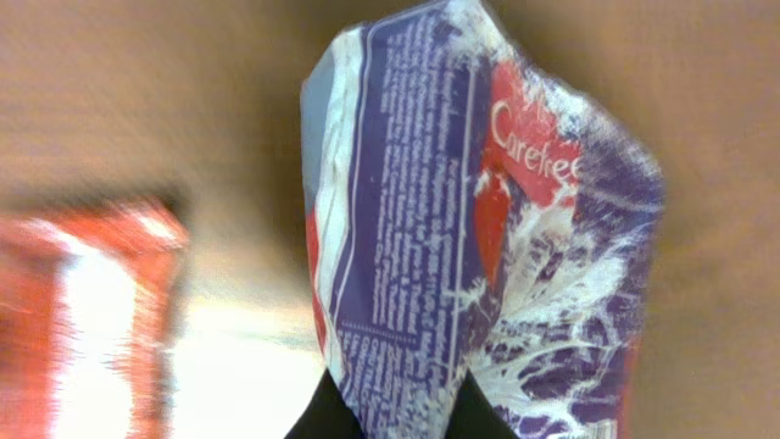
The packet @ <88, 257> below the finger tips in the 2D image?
no
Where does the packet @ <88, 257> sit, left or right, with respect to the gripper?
left
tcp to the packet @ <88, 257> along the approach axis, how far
1.8 in
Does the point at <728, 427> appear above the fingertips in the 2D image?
no
